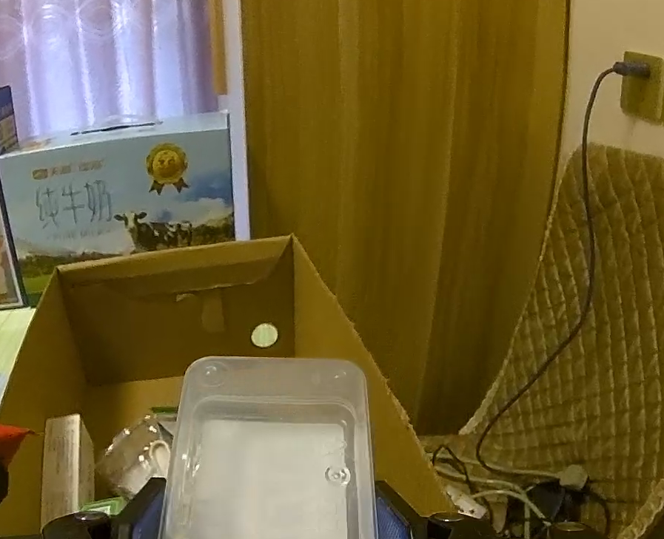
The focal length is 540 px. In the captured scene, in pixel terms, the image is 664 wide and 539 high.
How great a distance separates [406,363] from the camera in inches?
38.13

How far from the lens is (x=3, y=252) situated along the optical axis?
59.4 centimetres

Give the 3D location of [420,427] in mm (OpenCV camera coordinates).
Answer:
(178, 304, 1047)

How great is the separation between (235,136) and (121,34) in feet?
2.769

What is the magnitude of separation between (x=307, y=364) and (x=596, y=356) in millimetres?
647

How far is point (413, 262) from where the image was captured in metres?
0.884

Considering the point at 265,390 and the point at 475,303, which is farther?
the point at 475,303

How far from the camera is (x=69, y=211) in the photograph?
592 mm

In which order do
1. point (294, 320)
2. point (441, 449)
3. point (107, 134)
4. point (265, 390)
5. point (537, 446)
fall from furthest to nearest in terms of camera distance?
point (441, 449), point (537, 446), point (107, 134), point (294, 320), point (265, 390)

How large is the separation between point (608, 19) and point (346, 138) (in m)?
0.441

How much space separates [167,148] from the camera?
0.589 metres

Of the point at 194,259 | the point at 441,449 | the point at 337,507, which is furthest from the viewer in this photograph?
the point at 441,449

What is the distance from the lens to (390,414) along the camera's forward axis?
0.912 ft

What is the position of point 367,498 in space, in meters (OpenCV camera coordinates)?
(0.009, 0.052, 0.120)

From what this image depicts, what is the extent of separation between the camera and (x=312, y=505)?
118 millimetres

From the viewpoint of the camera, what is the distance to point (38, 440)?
0.310 metres

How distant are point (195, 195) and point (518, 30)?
0.546m

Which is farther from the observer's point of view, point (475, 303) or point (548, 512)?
point (475, 303)

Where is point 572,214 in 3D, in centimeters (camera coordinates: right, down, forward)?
(34.3, -8.7, 74.1)

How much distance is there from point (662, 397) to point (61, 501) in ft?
2.011

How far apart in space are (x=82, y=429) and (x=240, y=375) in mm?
259

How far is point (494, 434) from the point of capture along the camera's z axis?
2.893ft

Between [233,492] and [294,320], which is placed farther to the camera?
[294,320]
